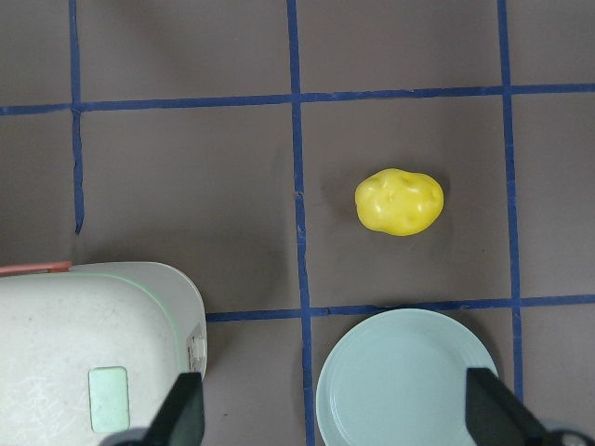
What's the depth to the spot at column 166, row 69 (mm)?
481 millimetres from the camera.
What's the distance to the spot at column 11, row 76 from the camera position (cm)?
Roughly 47.8 centimetres.
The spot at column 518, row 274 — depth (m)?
Around 0.489 metres.
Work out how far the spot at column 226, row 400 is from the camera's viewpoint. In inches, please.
The camera is 19.0 inches from the spot at column 226, row 400.
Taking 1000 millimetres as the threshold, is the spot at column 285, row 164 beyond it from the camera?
No
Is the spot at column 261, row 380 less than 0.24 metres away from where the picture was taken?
No
